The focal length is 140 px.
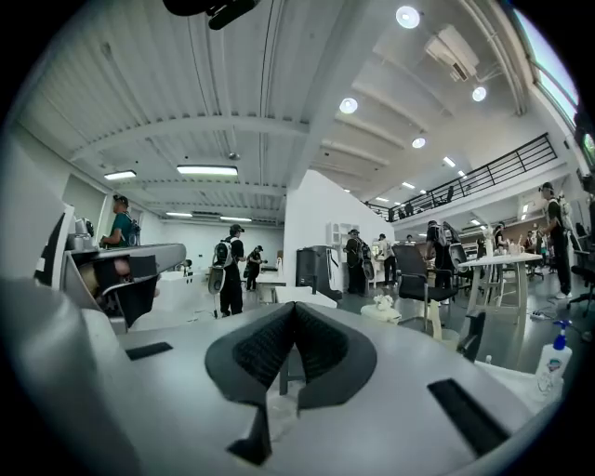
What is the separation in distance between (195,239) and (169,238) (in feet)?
3.521

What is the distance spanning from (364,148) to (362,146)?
0.173m

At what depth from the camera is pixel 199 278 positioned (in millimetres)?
2971

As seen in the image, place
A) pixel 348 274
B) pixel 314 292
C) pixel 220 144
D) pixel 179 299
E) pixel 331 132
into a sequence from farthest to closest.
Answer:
pixel 331 132, pixel 348 274, pixel 179 299, pixel 220 144, pixel 314 292

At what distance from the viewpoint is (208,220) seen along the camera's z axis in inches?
177.95

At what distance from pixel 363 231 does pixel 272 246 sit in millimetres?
3065

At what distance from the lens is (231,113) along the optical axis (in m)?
1.223

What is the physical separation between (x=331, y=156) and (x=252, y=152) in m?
4.788

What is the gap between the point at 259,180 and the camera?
300.9 cm

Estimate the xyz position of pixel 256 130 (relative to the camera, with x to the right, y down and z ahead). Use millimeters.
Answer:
(-539, -1364, 1525)

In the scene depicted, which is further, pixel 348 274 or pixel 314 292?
pixel 348 274

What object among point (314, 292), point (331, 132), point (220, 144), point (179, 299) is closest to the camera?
point (314, 292)

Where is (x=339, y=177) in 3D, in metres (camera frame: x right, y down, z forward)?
(2.221, -3.104, 6.916)

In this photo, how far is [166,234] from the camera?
4008mm

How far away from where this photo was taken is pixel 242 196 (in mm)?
3719

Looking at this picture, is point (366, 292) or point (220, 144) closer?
point (220, 144)

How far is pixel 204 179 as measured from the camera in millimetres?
2807

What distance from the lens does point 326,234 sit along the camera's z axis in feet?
11.964

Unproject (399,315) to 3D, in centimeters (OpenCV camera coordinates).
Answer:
(71.1, 56.0, 77.5)

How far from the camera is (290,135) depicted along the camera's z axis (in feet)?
5.292

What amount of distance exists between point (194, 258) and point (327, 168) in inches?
274.48

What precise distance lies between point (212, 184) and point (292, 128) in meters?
2.438

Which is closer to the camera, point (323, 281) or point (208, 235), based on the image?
point (323, 281)
